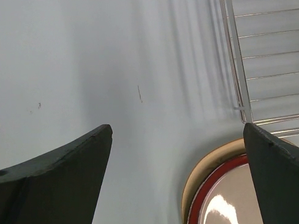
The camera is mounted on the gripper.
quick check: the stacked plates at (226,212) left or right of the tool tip Right.
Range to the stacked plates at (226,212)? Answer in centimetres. 31.3 cm.
